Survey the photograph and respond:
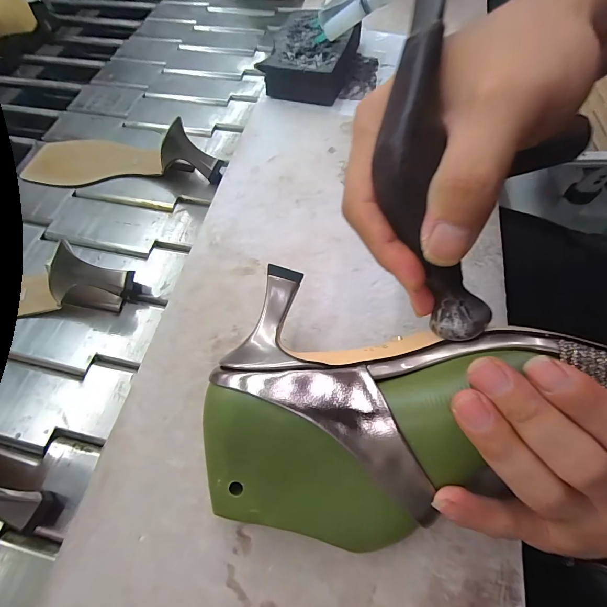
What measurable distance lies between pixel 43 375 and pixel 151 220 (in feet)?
0.595

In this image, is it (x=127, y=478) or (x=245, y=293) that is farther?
(x=245, y=293)

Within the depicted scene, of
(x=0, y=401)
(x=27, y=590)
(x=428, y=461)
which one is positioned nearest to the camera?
(x=428, y=461)

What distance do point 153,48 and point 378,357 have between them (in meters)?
0.641

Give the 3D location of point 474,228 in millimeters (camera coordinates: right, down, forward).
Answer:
(66, -29, 129)

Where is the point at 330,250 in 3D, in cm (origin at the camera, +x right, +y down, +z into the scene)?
(2.3, -4.4, 27.4)

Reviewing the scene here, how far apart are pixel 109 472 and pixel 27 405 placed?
0.418 feet

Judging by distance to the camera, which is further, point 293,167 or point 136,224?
point 136,224

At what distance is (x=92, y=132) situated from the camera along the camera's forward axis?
446 mm

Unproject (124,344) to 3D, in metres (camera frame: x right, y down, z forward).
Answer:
(-0.160, 0.036, 0.299)

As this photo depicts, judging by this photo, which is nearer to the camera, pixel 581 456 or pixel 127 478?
pixel 581 456

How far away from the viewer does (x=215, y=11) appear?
1.937 ft

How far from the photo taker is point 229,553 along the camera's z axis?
18.4 cm

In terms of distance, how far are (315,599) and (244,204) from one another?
278 mm

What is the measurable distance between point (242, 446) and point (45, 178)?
41.6 cm

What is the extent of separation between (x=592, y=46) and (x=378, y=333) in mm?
175

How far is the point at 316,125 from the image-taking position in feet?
1.132

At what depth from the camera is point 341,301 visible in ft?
0.834

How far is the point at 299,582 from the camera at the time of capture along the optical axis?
0.176 metres

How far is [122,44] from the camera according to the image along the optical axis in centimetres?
54.7

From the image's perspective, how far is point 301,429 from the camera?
160mm

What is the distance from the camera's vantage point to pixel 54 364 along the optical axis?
29.3 centimetres

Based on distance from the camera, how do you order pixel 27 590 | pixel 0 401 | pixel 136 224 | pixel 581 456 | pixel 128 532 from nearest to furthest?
1. pixel 581 456
2. pixel 128 532
3. pixel 27 590
4. pixel 0 401
5. pixel 136 224
